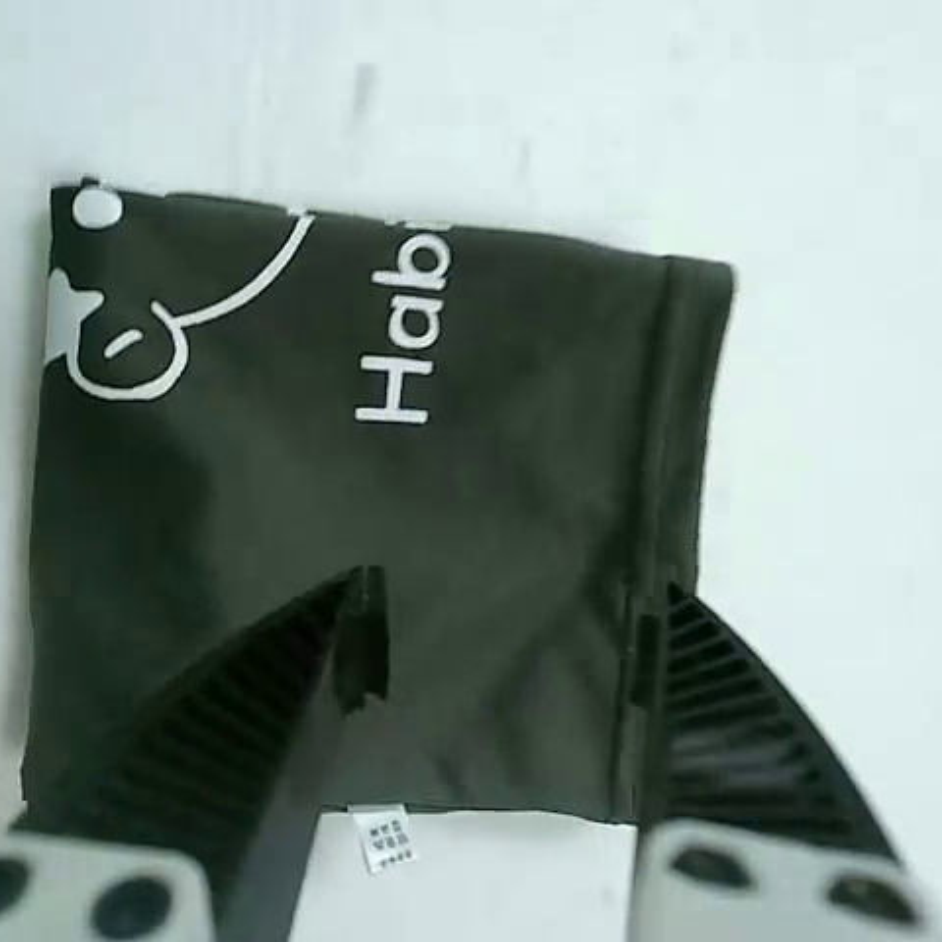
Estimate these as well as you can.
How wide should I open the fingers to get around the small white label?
1.2cm
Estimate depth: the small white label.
21.1cm
